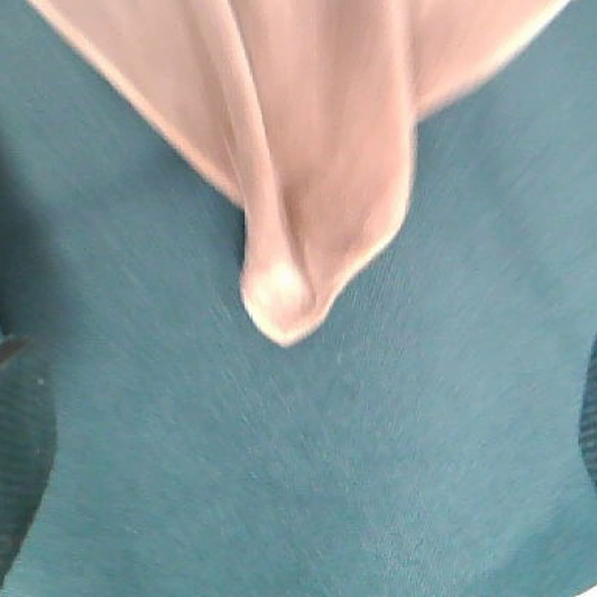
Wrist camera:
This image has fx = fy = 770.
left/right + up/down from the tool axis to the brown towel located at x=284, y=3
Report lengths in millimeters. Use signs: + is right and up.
(-12, 24)
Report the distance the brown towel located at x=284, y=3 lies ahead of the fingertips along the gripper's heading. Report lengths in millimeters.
278
